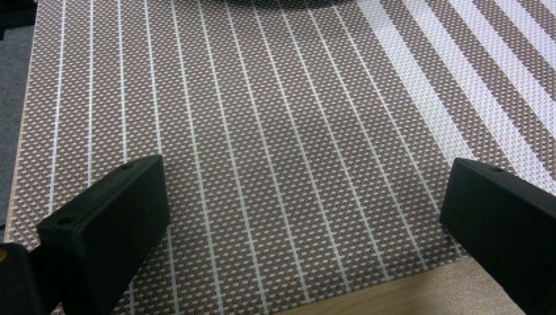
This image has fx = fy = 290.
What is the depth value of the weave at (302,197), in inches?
It's 3.9 inches away.

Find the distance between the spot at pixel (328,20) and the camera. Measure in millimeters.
137 millimeters.

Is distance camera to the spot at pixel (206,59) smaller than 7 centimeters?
no

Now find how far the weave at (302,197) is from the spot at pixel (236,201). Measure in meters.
Close to 0.023 meters.

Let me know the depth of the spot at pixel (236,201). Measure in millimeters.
It's roughly 98 millimeters from the lens.

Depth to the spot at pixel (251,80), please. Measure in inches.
Its depth is about 4.8 inches.

